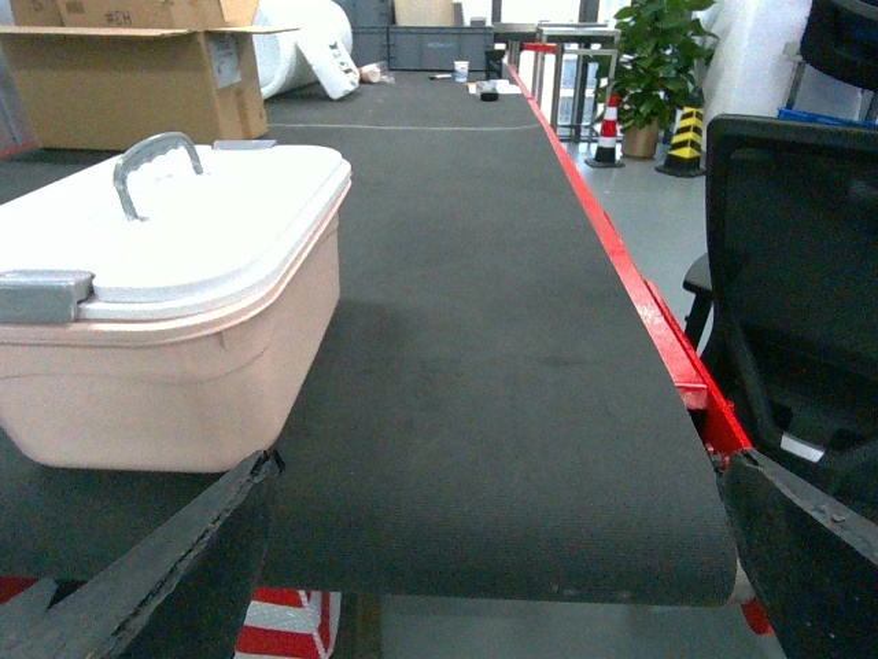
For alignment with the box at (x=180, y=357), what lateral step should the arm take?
Left: 162 millimeters.
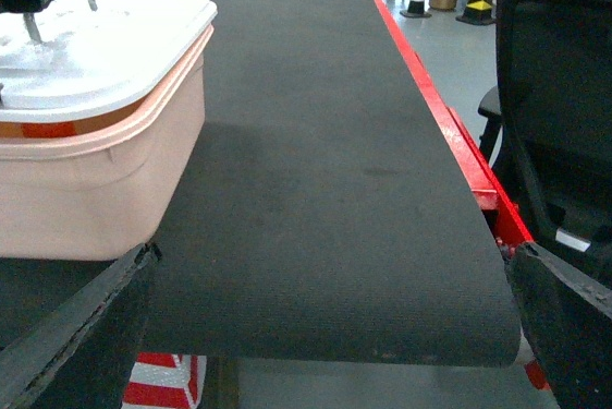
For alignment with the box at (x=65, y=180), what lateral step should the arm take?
Left: 174 millimeters.
